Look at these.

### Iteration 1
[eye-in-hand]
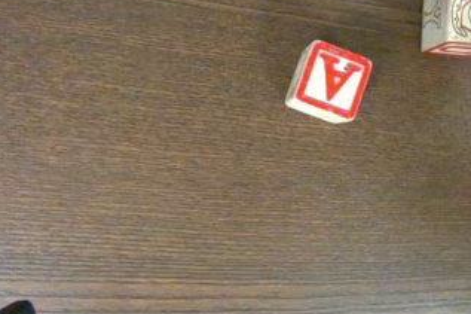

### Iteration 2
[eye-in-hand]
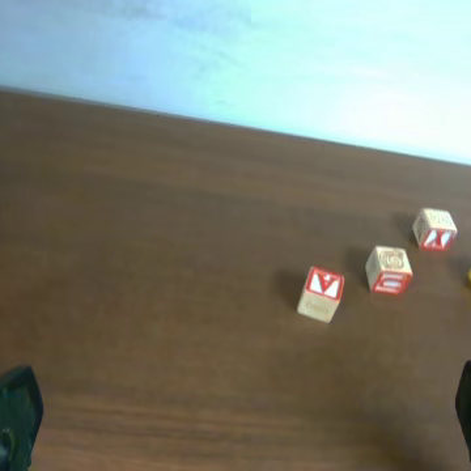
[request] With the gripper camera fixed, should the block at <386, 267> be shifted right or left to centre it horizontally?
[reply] Left
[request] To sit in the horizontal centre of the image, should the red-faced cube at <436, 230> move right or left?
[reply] Left
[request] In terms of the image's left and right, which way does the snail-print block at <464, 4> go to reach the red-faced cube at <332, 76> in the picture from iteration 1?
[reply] Left
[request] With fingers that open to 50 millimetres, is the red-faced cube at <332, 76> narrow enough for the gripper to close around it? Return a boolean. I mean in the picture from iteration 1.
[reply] True
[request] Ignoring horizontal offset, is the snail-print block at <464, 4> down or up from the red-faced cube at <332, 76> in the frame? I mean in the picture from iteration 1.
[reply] Up
